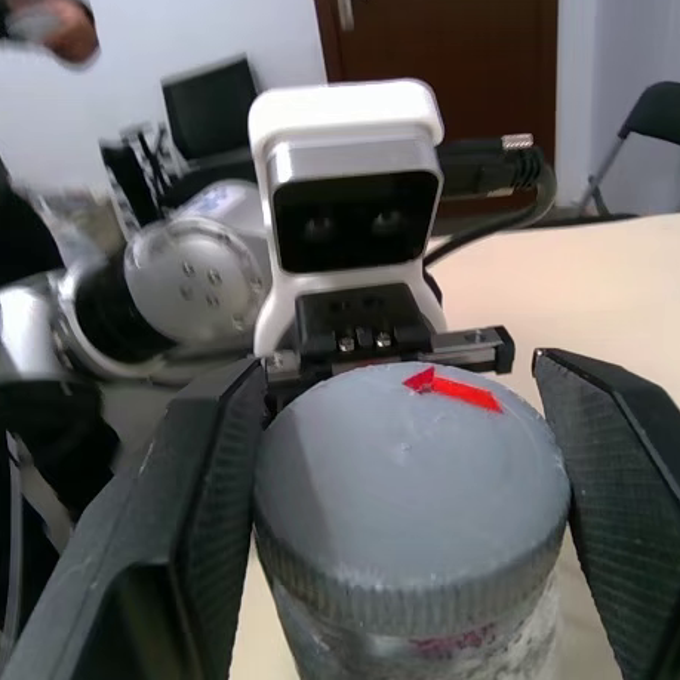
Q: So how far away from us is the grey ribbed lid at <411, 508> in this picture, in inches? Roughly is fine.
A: 3 inches.
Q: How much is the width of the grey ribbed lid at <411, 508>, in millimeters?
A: Something like 44 millimeters.
